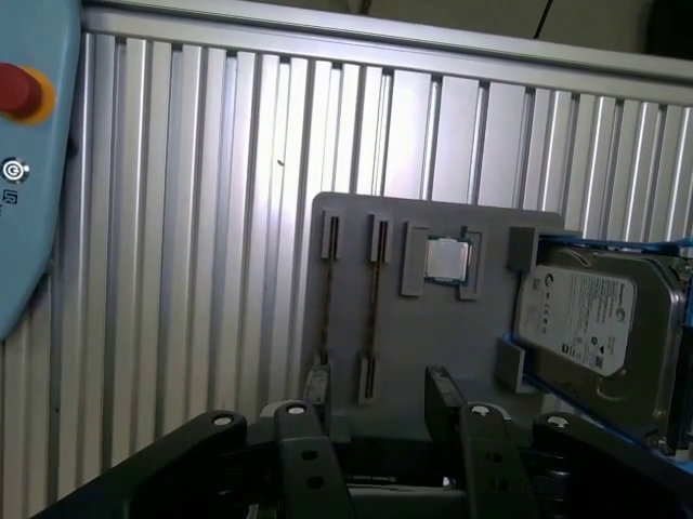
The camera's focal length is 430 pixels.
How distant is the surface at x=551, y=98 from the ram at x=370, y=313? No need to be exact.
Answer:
0.23 m
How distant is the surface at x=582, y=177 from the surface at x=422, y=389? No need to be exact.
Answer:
0.22 m
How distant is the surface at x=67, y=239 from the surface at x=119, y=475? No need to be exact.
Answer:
0.30 m
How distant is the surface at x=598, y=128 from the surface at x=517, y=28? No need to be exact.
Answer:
0.11 m
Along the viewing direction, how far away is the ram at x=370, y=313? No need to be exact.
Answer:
0.34 m
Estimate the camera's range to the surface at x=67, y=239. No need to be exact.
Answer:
0.32 m
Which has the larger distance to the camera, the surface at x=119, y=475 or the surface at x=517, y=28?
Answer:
the surface at x=517, y=28
